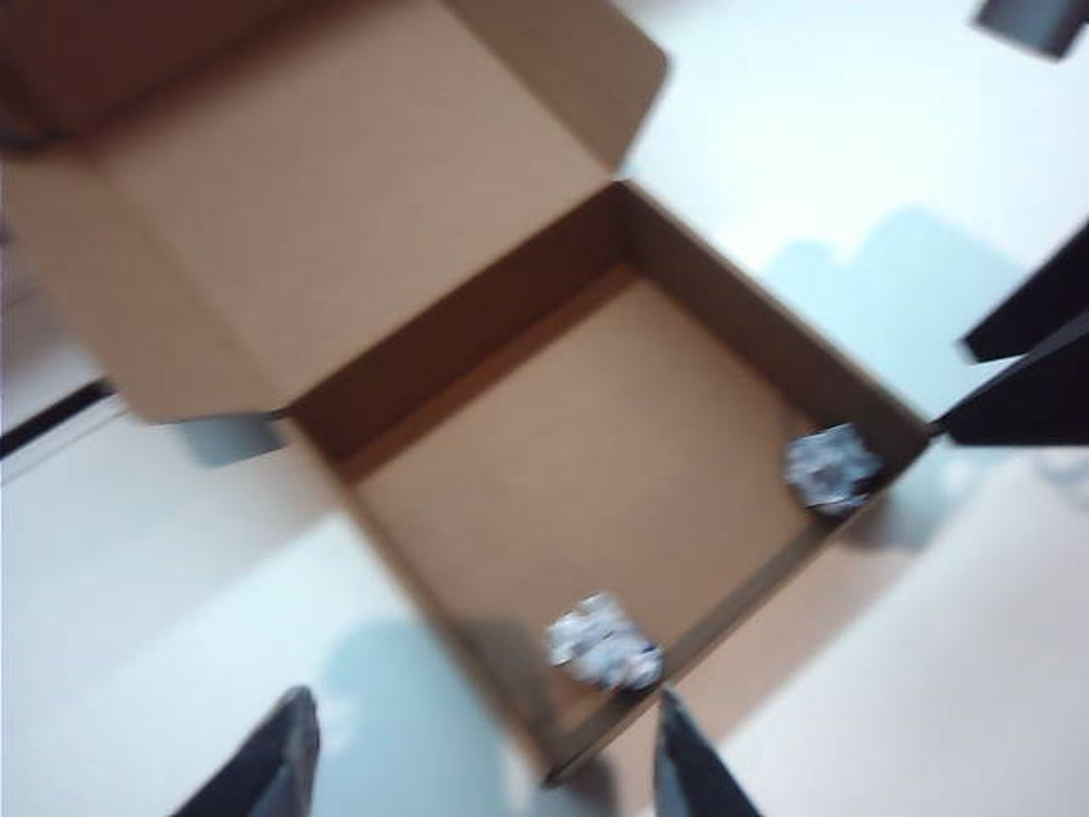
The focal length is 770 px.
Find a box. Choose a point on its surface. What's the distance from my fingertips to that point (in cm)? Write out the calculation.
Where the fingertips would meet: at (483, 720), depth ≈ 9.5 cm
Box: at (361, 228), depth ≈ 36.4 cm
Forward = object depth - fingertip depth = 36.4 - 9.5 = 26.9 cm
Right of the fingertips ≈ -8.4 cm
Down from the fingertips ≈ -12.3 cm
Total distance = sqrt(forward^2 + right^2 + down^2) = sqrt(26.9^2 + (-8.4)^2 + (-12.3)^2) = 30.7 cm
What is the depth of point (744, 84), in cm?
47.5
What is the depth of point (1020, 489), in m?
0.356
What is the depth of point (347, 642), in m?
0.350
